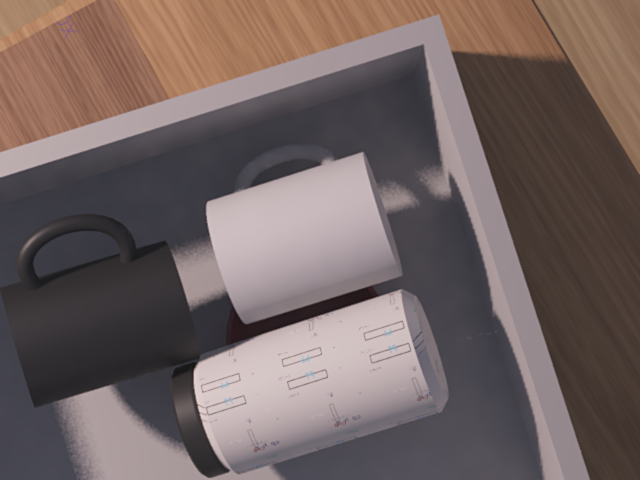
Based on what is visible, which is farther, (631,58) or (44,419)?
(631,58)

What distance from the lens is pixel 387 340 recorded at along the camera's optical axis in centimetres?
96.2

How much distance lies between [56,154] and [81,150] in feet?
0.048

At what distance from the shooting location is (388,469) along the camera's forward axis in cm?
107.1

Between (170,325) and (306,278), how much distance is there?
84 mm

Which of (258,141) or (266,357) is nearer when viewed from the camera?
(266,357)

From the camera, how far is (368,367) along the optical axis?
0.961m

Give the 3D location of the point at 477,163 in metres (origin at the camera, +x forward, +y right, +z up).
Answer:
(0.964, 0.090, 0.044)

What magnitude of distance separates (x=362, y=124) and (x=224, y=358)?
0.191 m

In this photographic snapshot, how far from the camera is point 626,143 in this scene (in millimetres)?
1927

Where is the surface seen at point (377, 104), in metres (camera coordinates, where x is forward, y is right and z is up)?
(1.084, 0.037, 0.087)

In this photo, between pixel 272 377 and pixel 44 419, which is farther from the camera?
pixel 44 419

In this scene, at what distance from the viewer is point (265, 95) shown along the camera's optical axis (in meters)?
0.973

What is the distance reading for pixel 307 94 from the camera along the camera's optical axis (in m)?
1.023

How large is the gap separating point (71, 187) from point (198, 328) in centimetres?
12.2

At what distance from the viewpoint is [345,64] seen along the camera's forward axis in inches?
38.08

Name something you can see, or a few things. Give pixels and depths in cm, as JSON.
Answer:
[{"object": "jar", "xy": [309, 386], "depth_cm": 96.6}]

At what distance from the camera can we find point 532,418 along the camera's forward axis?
1.019m
